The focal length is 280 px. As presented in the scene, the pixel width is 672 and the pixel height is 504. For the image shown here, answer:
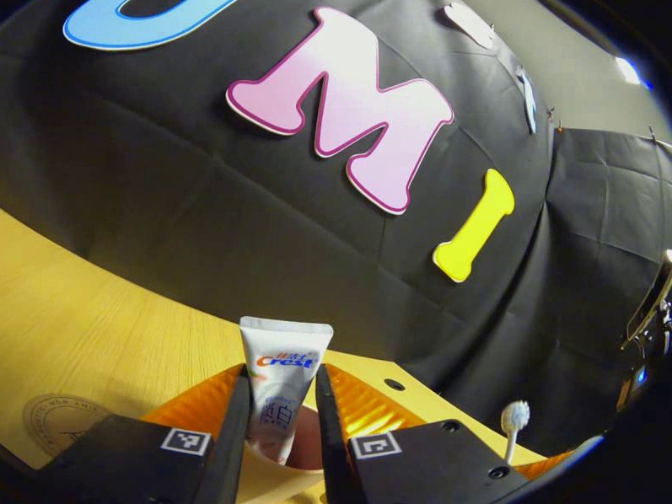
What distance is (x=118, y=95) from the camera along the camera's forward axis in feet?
0.678

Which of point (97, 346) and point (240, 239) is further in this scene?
point (240, 239)

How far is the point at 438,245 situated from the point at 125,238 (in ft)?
1.901

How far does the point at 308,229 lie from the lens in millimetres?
410

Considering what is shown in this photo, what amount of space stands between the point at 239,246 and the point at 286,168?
0.147 m

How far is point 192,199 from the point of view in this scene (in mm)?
321

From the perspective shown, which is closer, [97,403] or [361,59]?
[97,403]

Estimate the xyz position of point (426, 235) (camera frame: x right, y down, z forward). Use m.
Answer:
(0.183, -0.036, 0.523)

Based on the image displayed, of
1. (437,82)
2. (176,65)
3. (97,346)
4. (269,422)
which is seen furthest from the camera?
(437,82)

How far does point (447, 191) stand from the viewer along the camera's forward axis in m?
0.508

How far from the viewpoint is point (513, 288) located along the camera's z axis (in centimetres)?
74.9

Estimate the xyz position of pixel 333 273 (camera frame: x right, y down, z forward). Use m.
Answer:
(-0.004, 0.042, 0.464)

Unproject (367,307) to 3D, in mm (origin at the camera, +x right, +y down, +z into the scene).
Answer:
(65, 126, 535)

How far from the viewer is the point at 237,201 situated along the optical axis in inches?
13.71

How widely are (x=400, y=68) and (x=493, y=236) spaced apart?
0.502 metres

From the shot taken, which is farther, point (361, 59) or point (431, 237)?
point (431, 237)

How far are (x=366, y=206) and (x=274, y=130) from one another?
7.84 inches

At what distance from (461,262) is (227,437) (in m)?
0.639

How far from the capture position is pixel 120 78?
0.641ft

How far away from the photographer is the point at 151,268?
1.106 feet

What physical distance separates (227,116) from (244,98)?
3.7 centimetres

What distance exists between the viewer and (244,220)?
1.193ft

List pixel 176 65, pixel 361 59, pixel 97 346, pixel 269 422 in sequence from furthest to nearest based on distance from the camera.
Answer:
1. pixel 361 59
2. pixel 176 65
3. pixel 97 346
4. pixel 269 422
